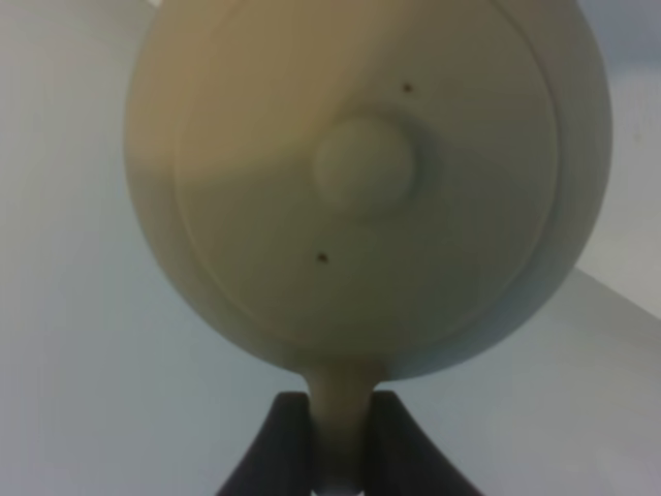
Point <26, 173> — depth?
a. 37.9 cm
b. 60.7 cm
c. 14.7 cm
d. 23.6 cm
a.

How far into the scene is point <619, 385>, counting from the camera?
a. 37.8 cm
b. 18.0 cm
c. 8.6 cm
a.

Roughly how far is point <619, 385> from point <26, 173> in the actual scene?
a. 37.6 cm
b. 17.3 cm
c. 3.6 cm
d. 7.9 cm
a.

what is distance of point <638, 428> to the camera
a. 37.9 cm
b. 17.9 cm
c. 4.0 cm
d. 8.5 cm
a.

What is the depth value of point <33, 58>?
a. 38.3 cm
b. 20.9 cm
a.

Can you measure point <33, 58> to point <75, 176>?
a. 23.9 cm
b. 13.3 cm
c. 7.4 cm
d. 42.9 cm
c.

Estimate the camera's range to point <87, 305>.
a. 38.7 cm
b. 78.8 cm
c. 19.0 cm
a.

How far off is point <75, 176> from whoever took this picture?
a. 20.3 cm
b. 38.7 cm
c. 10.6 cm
b.

